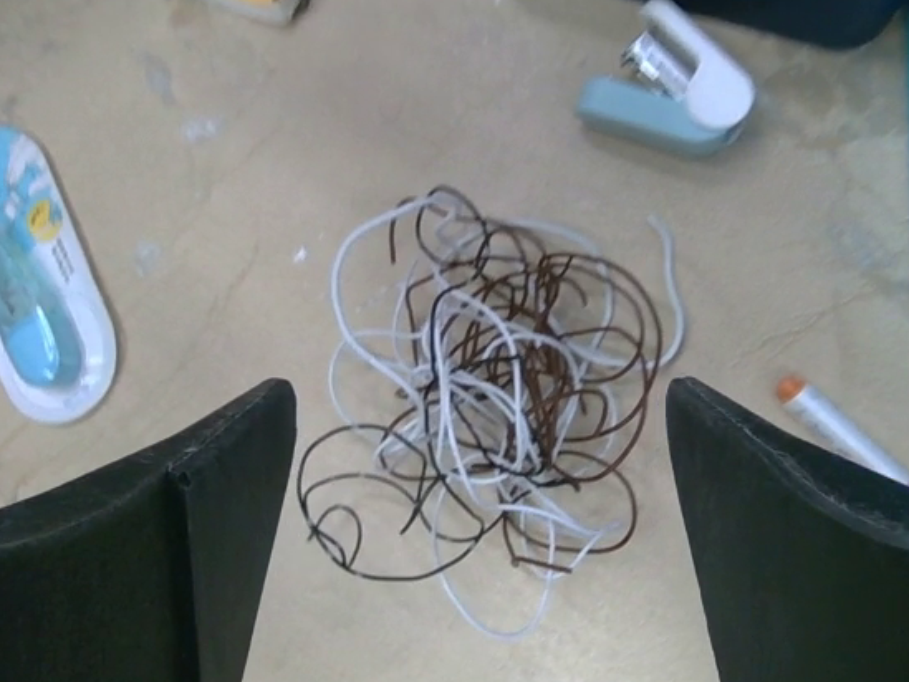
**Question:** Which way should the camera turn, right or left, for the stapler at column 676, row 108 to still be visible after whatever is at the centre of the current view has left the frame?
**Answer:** Right

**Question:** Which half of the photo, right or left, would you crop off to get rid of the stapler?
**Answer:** Right

